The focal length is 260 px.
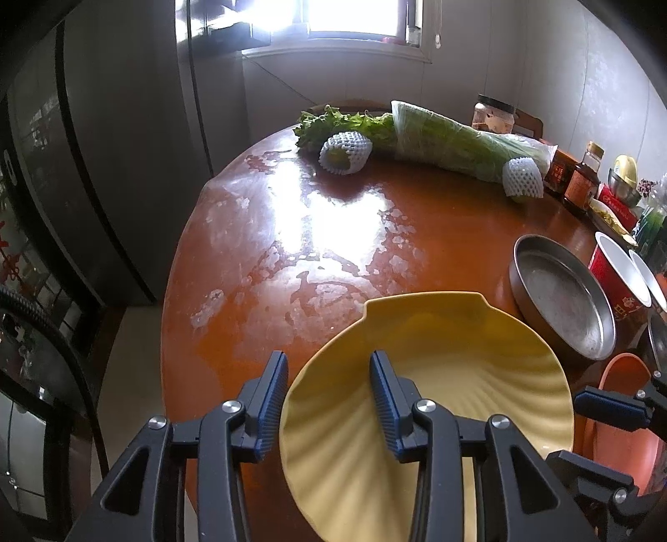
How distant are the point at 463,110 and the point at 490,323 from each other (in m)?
1.483

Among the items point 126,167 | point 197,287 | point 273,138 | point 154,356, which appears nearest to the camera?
point 197,287

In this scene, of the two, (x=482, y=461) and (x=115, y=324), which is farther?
(x=115, y=324)

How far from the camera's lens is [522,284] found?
14.8cm

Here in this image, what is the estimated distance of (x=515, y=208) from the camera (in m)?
0.268

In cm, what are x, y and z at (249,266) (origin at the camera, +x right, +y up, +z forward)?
(-6.2, 1.9, 18.5)

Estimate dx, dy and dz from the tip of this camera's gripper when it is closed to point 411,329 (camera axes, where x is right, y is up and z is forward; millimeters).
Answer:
(43, 14, 1)

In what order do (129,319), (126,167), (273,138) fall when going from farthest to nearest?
(129,319), (126,167), (273,138)

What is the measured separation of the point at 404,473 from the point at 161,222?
36.94 inches

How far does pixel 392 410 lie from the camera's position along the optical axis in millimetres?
79

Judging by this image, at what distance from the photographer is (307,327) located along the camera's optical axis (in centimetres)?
15.2

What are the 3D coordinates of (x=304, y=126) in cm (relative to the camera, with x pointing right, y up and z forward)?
(-3.8, 23.1, 30.3)

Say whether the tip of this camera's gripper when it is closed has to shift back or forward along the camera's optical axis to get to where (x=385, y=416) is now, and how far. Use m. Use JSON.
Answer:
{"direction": "back", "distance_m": 0.044}

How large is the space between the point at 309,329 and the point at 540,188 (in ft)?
1.174

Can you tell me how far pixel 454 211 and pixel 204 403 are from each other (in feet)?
0.930

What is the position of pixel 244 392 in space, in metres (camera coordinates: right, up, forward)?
(-0.034, -0.039, 0.089)

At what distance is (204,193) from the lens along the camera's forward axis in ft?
0.857

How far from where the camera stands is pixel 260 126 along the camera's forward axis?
104.9 centimetres

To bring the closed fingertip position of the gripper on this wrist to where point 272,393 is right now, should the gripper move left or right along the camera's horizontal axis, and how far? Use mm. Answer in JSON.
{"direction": "left", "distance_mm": 22}

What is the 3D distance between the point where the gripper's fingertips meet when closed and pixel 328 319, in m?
0.031

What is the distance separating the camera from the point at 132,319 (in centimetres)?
101.5

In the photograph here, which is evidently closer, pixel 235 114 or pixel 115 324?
pixel 235 114

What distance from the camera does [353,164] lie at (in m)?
0.269

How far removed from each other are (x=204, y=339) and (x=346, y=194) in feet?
0.651

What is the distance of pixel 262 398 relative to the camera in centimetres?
8.5

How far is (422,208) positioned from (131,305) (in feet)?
4.627
